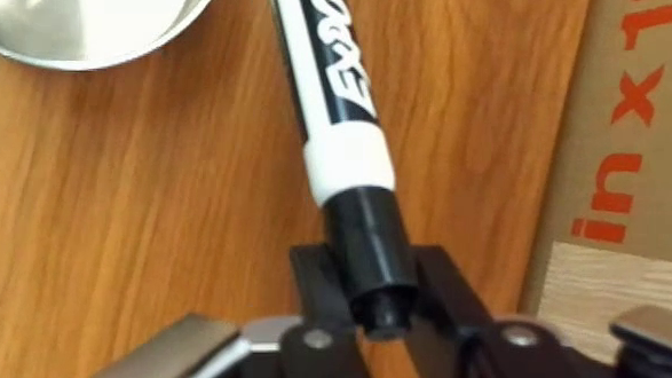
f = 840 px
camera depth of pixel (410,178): 330 millimetres
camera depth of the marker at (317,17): 183 millimetres
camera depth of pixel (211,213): 311 millimetres
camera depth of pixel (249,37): 312 millimetres
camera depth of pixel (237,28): 310 millimetres
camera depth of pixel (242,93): 312 millimetres
